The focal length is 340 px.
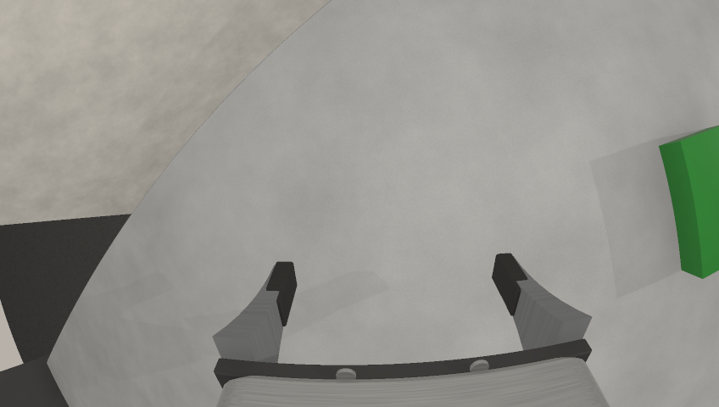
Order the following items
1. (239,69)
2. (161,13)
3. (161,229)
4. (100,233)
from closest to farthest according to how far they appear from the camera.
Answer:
(161,229) < (161,13) < (239,69) < (100,233)

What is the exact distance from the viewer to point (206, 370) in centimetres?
21.8

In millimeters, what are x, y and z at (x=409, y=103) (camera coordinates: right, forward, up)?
(25, 167, 51)

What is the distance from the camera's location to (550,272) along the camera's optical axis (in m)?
0.150

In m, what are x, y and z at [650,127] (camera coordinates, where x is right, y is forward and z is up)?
(0.153, 0.129, 0.040)

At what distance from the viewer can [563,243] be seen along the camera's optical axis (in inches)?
5.80

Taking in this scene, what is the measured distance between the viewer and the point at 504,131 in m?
0.154

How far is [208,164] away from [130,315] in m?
0.169

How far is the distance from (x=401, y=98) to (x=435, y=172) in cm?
4.2

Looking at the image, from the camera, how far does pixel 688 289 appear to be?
0.404ft

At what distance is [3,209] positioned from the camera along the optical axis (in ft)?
1.251

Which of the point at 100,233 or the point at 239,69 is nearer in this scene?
the point at 239,69

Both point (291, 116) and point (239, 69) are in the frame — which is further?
point (239, 69)

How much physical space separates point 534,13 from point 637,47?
6.3 centimetres

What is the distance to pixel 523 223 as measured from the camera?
153 millimetres

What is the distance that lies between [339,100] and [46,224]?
7.844ft

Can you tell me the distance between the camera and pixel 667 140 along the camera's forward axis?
12.6cm
